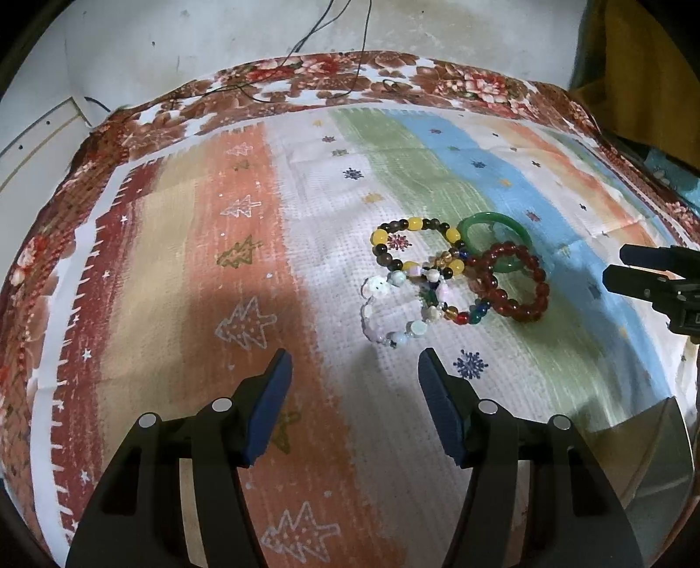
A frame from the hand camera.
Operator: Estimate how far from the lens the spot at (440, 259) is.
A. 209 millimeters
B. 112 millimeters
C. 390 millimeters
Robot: A
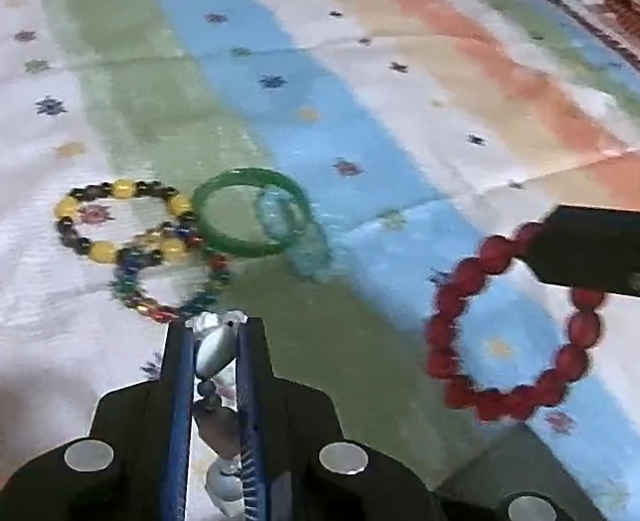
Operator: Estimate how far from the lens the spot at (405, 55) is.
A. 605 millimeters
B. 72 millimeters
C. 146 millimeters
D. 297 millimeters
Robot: A
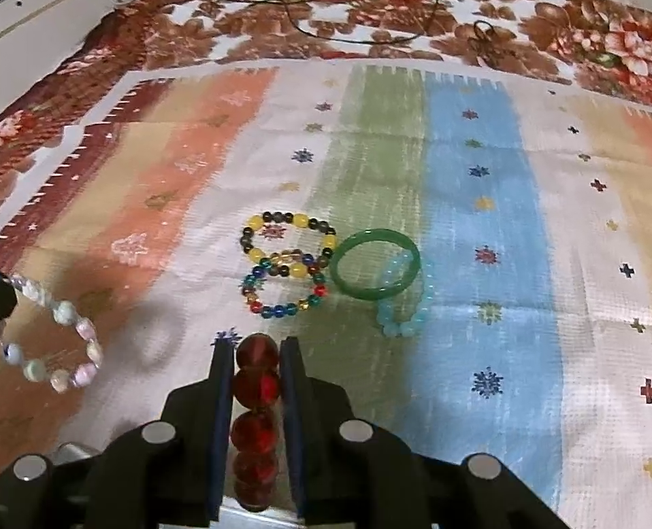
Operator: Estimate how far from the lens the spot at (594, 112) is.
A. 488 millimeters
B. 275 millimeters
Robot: A
